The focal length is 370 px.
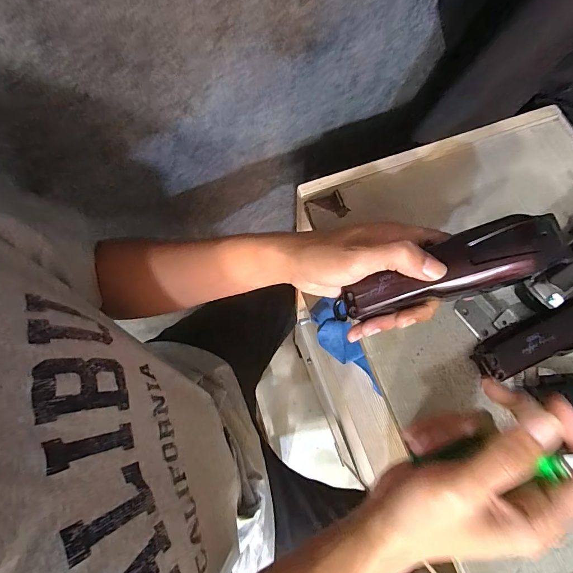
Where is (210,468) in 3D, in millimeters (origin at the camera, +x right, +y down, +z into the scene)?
(-80, 194, 396)

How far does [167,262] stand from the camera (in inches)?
14.92

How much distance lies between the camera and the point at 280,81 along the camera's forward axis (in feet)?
1.28

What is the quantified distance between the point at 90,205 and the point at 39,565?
1.212ft

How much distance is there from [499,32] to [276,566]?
0.47m

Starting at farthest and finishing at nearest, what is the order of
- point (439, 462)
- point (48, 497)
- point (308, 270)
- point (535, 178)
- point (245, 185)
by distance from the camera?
1. point (245, 185)
2. point (535, 178)
3. point (308, 270)
4. point (439, 462)
5. point (48, 497)

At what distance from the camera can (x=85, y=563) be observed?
19.6 cm

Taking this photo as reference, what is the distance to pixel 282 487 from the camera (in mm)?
630

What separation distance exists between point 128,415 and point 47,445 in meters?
0.07

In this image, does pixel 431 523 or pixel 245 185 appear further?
pixel 245 185

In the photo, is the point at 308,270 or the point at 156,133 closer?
the point at 308,270

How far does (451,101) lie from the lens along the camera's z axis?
13.29 inches

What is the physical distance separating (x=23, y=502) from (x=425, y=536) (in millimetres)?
219

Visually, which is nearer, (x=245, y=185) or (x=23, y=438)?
(x=23, y=438)

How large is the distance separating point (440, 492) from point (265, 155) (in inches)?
16.52

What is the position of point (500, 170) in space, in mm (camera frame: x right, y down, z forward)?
(222, -120, 379)

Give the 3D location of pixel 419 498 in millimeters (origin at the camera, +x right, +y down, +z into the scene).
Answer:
(79, 125, 216)

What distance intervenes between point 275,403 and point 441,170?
3.237 feet

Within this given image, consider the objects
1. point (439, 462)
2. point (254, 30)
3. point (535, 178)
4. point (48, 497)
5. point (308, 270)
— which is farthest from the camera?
point (535, 178)

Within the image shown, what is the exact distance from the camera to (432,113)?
0.36 metres

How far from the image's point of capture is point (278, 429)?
3.840 feet

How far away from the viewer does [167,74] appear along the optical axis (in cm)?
34.5

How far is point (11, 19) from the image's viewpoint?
0.27 metres
